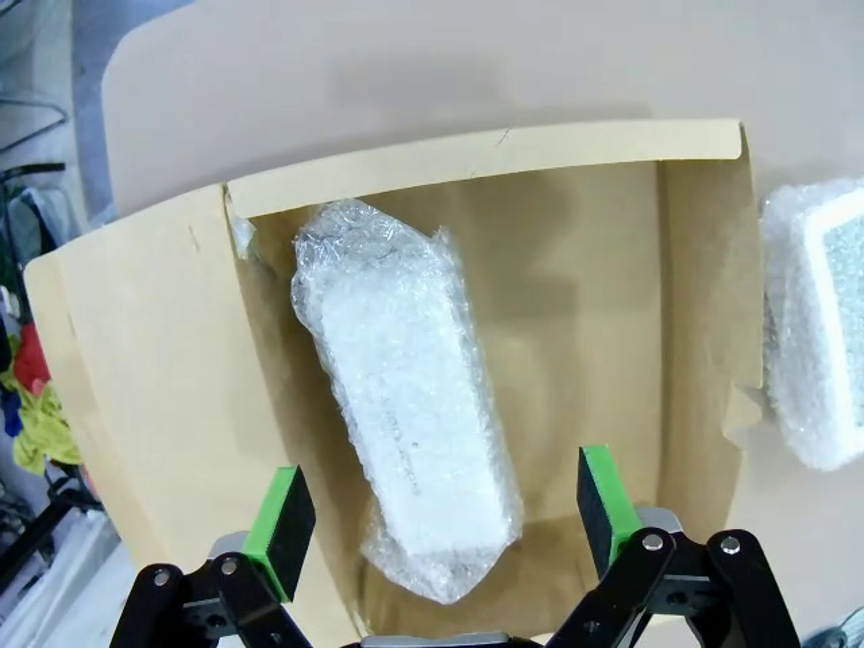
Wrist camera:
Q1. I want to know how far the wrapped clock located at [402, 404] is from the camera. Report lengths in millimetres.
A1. 177

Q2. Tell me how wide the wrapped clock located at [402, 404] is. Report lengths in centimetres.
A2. 5.8

